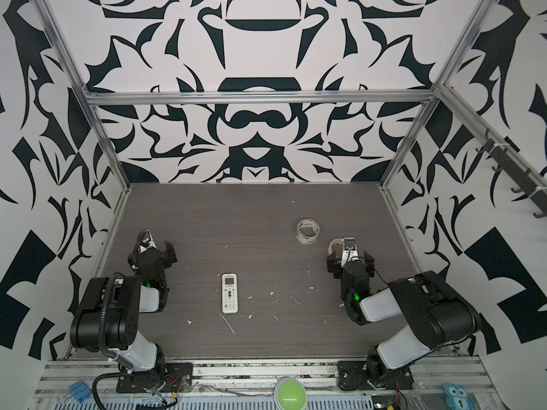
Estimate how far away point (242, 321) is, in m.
0.86
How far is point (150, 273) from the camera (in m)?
0.72
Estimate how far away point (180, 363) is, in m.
0.78
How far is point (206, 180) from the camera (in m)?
1.27
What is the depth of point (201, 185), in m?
1.24
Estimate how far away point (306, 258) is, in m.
1.01
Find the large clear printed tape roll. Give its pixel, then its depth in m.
(303, 239), 1.008 m
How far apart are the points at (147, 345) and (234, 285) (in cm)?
34.3
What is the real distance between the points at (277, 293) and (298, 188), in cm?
51.8
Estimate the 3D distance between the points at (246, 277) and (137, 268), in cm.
37.3
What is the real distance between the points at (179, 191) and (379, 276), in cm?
85.1
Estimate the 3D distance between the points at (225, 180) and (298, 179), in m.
0.34
